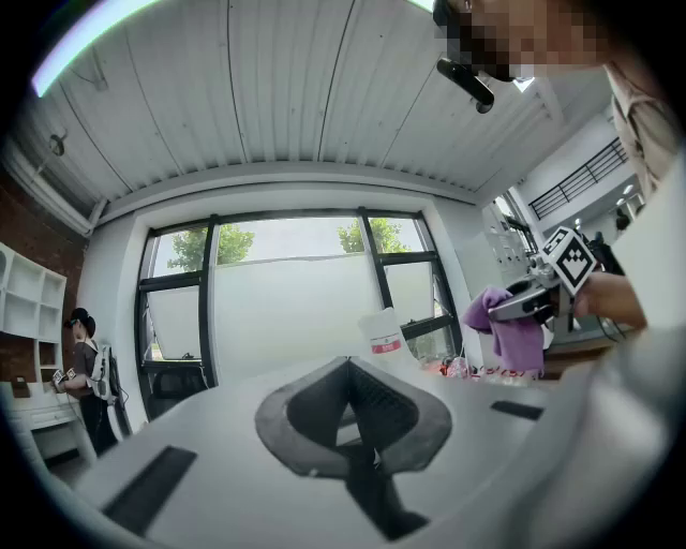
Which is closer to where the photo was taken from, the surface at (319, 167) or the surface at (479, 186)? surface at (319, 167)
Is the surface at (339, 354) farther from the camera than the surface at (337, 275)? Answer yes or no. no
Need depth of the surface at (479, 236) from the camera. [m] 1.32
